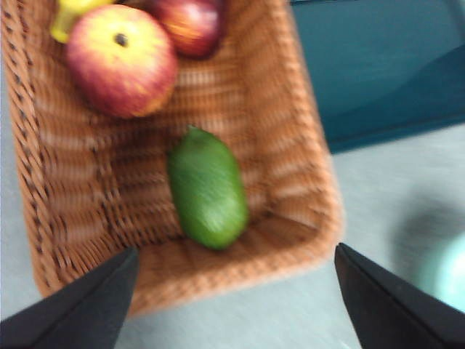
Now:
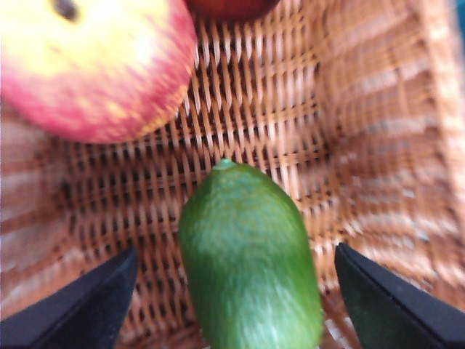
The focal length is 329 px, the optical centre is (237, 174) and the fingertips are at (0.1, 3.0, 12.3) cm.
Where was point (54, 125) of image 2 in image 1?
[109, 96]
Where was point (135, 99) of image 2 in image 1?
[150, 85]
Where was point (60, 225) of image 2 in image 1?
[91, 172]
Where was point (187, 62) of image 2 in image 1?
[175, 72]
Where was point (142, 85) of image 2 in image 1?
[154, 78]
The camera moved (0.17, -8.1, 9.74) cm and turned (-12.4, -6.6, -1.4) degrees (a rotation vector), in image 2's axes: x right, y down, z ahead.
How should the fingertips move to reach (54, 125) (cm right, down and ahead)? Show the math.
In image 1: (109, 96)
Lens distortion: small
With the camera's turn undone = (109, 96) rotated by (12.4, 6.6, 1.4) degrees = (146, 17)
Parallax in y = 17 - 125 = -108 px
Pixels from centre = 17 - 174 = -157 px
Depth = (focal length * move down - pixels from centre * move ahead) / parallax = (329 * (-8.1) - (-157) * 9.74) / (-108) = (-2664.9 - (-1529.18)) / (-108) = -1135.72 / (-108) = 10.5 cm
Right of the camera = (x - centre x) * depth / focal length = (54 - 237) * 10.5 / 329 = -5.8 cm
Down from the camera = (y - centre y) * depth / focal length = (125 - 174) * 10.5 / 329 = -1.6 cm
From the fingertips = (right, down, depth) - fingertips = (-5.8, -1.6, 10.5) - (0.1, 3.0, 12.3) = (-5.9, -4.6, -1.8) cm
Would the fingertips close on that exact spot? no
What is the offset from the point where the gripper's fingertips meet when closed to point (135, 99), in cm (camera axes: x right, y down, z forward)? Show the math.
In image 1: (150, 85)
Lens distortion: small
With the camera's turn undone = (150, 85) rotated by (12.4, 6.6, 1.4) degrees = (187, 4)
Parallax in y = 4 - 99 = -95 px
Pixels from centre = 4 - 174 = -170 px
Depth = (focal length * move down - pixels from centre * move ahead) / parallax = (329 * (-8.1) - (-170) * 9.74) / (-95) = (-2664.9 - (-1655.8)) / (-95) = -1009.1 / (-95) = 10.6 cm
Right of the camera = (x - centre x) * depth / focal length = (135 - 237) * 10.6 / 329 = -3.3 cm
Down from the camera = (y - centre y) * depth / focal length = (99 - 174) * 10.6 / 329 = -2.4 cm
From the fingertips = (right, down, depth) - fingertips = (-3.3, -2.4, 10.6) - (0.1, 3.0, 12.3) = (-3.4, -5.4, -1.7) cm
Would the fingertips close on that exact spot? no
